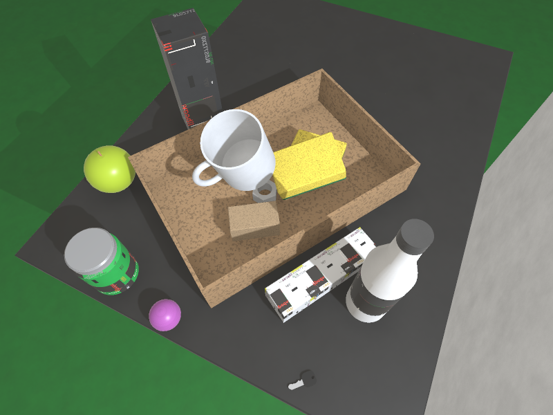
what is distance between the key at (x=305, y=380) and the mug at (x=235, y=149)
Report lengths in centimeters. 36.5
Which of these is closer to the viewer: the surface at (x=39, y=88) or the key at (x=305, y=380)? key at (x=305, y=380)
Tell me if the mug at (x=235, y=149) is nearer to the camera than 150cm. yes
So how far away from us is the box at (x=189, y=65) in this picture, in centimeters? 56.3
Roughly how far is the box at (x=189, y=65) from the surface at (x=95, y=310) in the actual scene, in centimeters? 124.0
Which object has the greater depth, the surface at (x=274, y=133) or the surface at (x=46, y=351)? surface at (x=46, y=351)
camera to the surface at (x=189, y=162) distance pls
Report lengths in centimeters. 66.5
